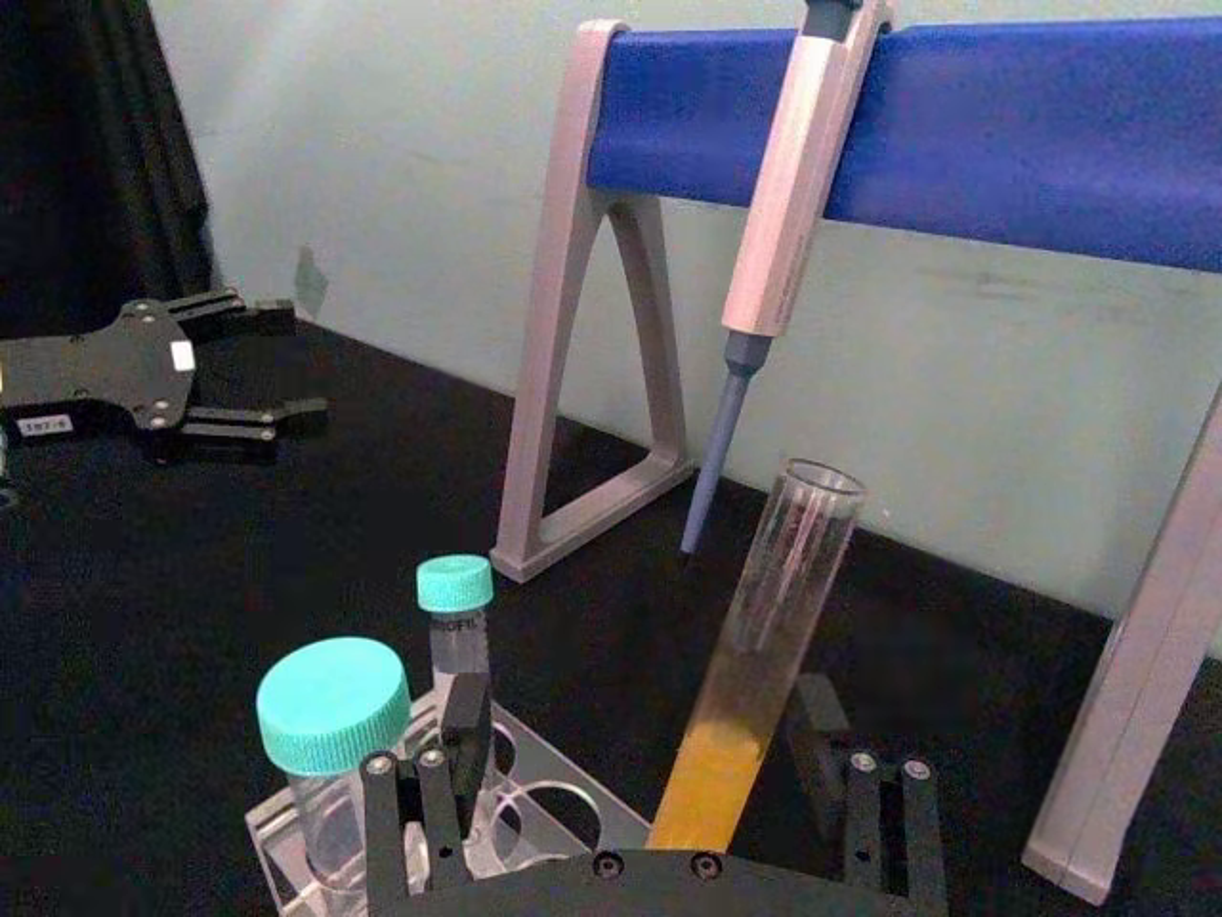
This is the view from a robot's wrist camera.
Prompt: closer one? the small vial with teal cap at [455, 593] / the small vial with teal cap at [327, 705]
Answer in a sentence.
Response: When the small vial with teal cap at [455, 593] and the small vial with teal cap at [327, 705] are compared by distance to the camera, the closer is the small vial with teal cap at [327, 705].

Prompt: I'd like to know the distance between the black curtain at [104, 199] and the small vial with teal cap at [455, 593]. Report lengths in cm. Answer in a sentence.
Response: A straight line from the black curtain at [104, 199] to the small vial with teal cap at [455, 593] would be 87.3 centimetres long.

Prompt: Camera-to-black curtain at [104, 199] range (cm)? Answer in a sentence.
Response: In this image, the depth of the black curtain at [104, 199] is roughly 83.1 centimetres.

